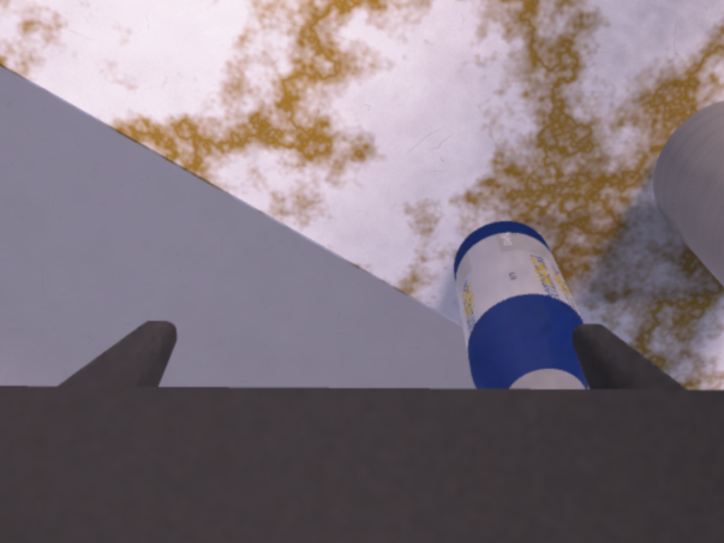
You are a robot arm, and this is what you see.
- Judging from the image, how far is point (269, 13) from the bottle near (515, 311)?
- approx. 0.164 m
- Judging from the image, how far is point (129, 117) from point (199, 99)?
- approx. 0.034 m
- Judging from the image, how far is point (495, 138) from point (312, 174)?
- approx. 0.086 m
